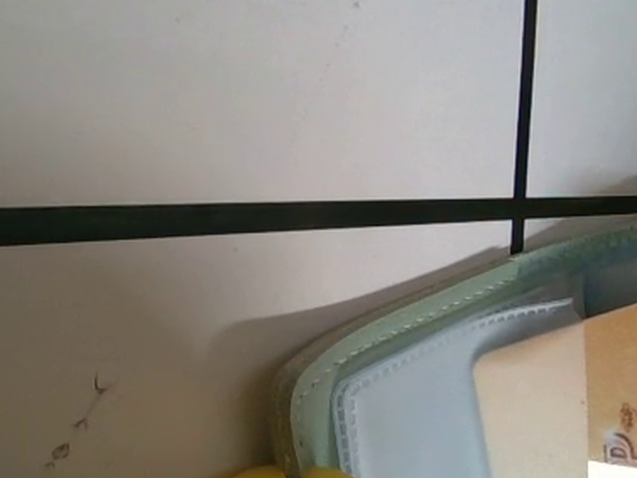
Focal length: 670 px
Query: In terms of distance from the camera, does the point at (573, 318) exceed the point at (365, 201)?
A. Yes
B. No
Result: A. Yes
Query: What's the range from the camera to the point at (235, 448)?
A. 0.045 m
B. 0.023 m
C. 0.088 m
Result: C. 0.088 m
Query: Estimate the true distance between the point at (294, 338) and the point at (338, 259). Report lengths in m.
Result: 0.013 m
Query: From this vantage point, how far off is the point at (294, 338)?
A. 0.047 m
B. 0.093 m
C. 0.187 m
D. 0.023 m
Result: B. 0.093 m
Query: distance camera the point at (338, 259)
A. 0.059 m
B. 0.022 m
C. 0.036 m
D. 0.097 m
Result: D. 0.097 m
